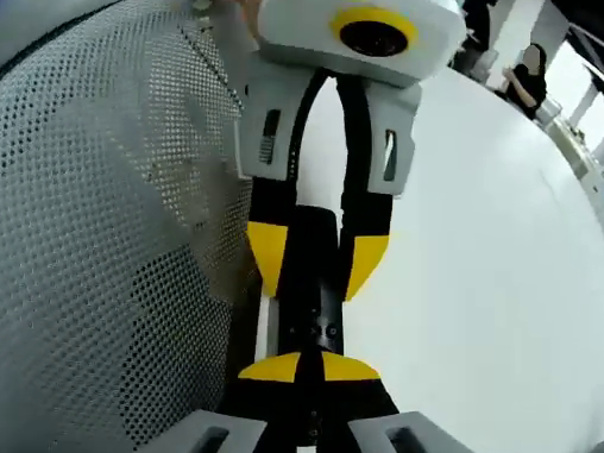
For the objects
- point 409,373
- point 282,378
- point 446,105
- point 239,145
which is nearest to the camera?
point 282,378

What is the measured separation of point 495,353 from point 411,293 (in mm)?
108

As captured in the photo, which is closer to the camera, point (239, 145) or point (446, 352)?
point (239, 145)

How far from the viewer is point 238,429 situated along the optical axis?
4.6cm

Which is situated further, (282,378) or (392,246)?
(392,246)

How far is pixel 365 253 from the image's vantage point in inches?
5.19

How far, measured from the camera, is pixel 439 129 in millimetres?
314

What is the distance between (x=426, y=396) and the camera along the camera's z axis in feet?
0.42

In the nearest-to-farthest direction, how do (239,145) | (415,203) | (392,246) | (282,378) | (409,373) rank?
(282,378), (239,145), (409,373), (392,246), (415,203)

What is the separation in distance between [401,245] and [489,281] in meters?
0.11

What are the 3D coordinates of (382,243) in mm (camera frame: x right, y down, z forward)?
(43, 9, 130)

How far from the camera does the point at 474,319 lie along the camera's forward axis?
164mm

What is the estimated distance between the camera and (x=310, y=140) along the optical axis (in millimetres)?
235

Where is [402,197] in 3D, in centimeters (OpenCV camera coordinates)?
(9.2, -2.6, 21.7)

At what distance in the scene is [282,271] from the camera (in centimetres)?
13.7

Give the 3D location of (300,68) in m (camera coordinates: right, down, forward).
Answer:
(-0.001, -0.070, 0.096)

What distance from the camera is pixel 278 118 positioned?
0.352ft

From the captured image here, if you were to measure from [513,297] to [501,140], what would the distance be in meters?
0.38

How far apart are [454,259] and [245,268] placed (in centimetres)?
17.5

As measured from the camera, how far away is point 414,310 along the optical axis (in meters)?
0.16

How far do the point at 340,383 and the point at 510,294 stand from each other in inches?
8.99

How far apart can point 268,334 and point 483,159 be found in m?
0.38

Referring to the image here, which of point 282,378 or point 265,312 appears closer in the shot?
point 282,378
